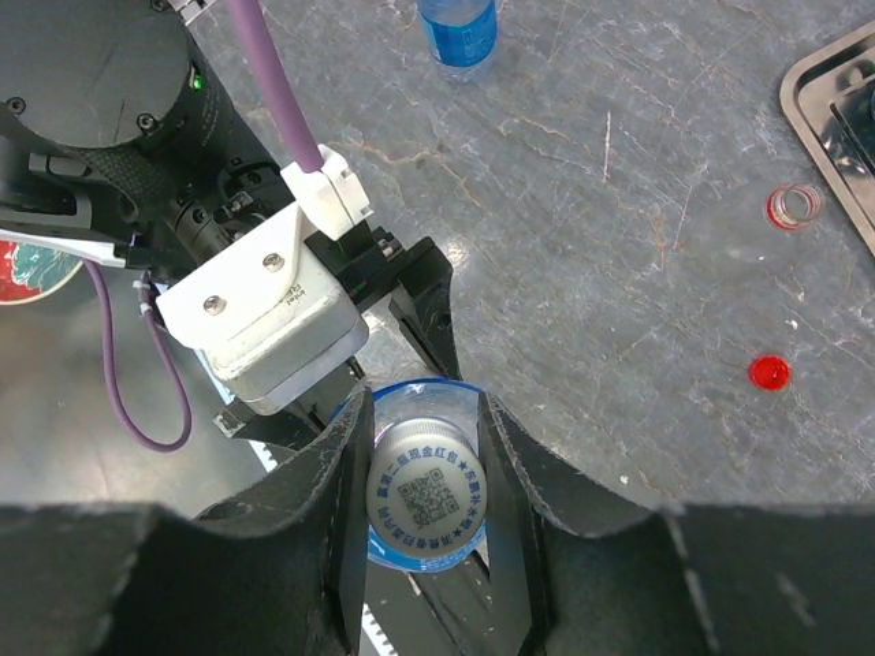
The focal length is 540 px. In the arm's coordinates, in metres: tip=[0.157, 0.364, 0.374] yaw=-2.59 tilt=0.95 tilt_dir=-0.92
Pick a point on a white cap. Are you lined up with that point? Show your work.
White cap: pixel (425, 495)
Going straight down, the gripper lands at: (428, 403)
Gap right in the image ≈ 0.004 m
Gap up in the image ≈ -0.018 m
Image right, in the arm's axes = (cos(yaw), sin(yaw)) = (cos(-2.59), sin(-2.59)) = (-0.852, -0.524)
Image up, in the arm's axes = (-sin(yaw), cos(yaw)) = (0.524, -0.852)
Move = gap right × image right + gap up × image up = 0.004 × (-0.852, -0.524) + (-0.018) × (0.524, -0.852) = (-0.013, 0.013) m
New position = tip + move = (0.157, 0.364) + (-0.013, 0.013) = (0.144, 0.377) m
Length of the move = √((-0.013)² + 0.013²) = 0.018 m
Lined up (within 0.02 m)? 0.018 < 0.02, so yes
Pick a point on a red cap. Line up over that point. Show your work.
Red cap: pixel (769, 368)
Going straight down, the gripper lands at: (428, 403)
Gap right in the image ≈ 0.249 m
Gap up in the image ≈ 0.009 m
Image right, in the arm's axes = (cos(yaw), sin(yaw)) = (cos(-2.59), sin(-2.59)) = (-0.852, -0.524)
Image up, in the arm's axes = (-sin(yaw), cos(yaw)) = (0.524, -0.852)
Move = gap right × image right + gap up × image up = 0.249 × (-0.852, -0.524) + 0.009 × (0.524, -0.852) = (-0.207, -0.138) m
New position = tip + move = (0.157, 0.364) + (-0.207, -0.138) = (-0.050, 0.226) m
Length of the move = √((-0.207)² + (-0.138)²) = 0.249 m
Lined up before the move (within 0.02 m)? 0.249 ≥ 0.02, so no
